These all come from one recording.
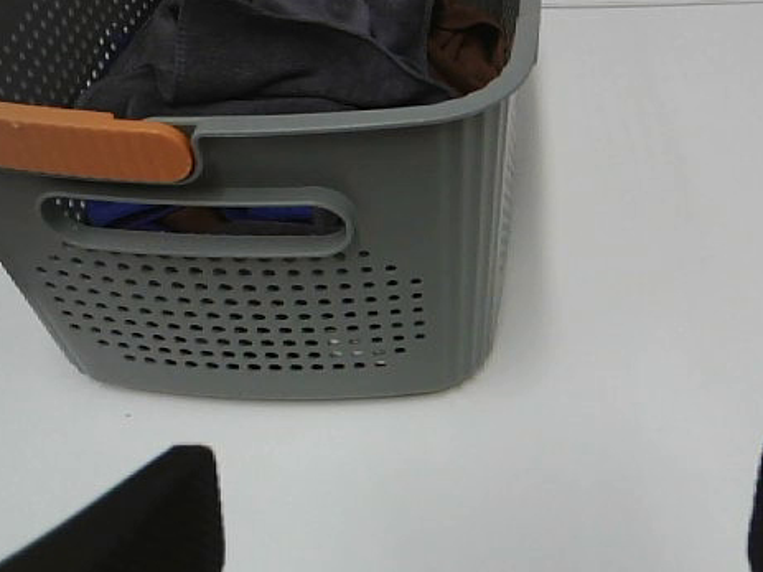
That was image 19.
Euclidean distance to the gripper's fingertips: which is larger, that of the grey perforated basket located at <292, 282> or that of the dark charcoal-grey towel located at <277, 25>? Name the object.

the dark charcoal-grey towel

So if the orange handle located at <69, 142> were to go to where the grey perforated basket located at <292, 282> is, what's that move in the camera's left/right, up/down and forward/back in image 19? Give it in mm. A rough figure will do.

right 60 mm, down 48 mm, forward 68 mm

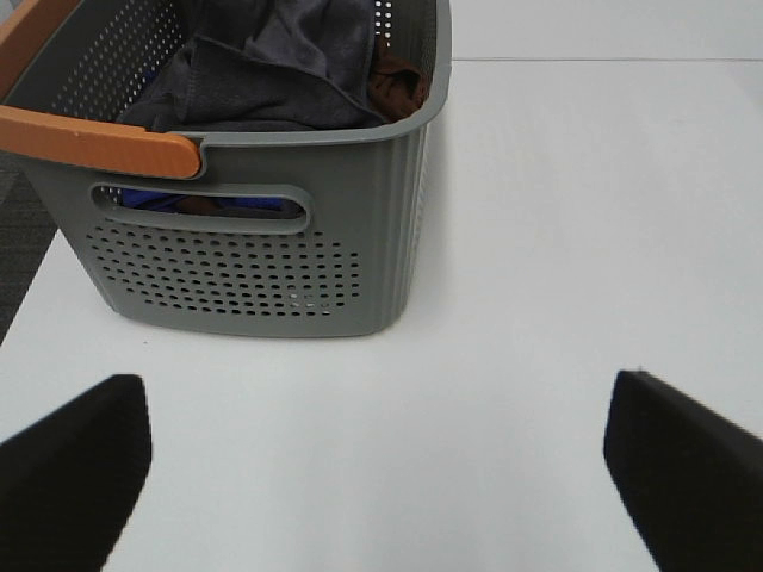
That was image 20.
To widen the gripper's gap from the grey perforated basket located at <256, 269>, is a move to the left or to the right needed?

right

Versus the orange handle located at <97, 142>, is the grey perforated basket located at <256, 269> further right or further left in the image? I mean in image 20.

right

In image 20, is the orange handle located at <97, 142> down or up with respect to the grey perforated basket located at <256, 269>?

up

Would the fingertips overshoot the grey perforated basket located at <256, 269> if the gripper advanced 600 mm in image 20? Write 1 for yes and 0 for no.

1

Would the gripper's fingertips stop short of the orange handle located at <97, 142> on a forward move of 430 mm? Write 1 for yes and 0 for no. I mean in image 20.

0

